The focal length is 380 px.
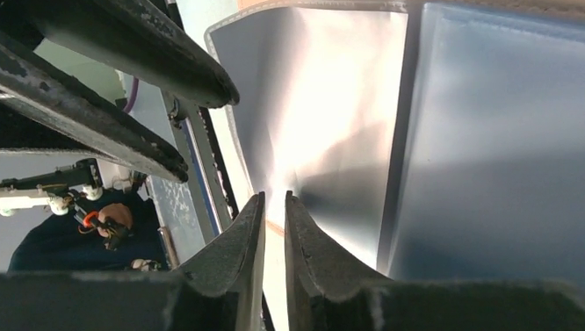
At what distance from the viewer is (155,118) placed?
0.489m

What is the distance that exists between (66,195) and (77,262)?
0.575ft

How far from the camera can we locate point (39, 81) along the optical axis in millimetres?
64

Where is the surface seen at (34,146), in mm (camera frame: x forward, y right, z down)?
(97, -68, -5)

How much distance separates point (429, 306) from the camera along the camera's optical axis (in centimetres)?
3.2

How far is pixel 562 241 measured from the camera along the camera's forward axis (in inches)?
3.18

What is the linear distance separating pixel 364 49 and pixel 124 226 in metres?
0.998

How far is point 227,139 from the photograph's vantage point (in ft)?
0.866

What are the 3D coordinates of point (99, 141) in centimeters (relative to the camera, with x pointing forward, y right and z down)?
(7.9, -4.1, -0.5)

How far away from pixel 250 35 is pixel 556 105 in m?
0.100

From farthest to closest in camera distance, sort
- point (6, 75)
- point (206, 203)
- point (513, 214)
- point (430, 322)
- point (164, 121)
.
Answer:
point (164, 121) > point (206, 203) > point (513, 214) > point (6, 75) > point (430, 322)

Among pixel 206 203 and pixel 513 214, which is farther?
pixel 206 203

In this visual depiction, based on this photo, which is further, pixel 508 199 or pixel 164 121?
pixel 164 121

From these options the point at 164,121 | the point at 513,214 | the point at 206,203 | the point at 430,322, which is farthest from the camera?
the point at 164,121

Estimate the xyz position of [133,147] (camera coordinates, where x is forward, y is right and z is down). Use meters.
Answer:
(0.073, -0.031, -0.004)

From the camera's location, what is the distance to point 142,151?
0.074 m

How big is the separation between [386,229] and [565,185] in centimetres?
5.7

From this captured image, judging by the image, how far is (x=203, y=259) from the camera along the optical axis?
8.4 centimetres

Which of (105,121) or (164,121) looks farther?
(164,121)

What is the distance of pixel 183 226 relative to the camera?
1.683 feet

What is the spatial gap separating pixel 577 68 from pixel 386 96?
0.047 m

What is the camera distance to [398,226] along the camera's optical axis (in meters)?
0.122

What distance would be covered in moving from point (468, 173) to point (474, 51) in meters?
0.030
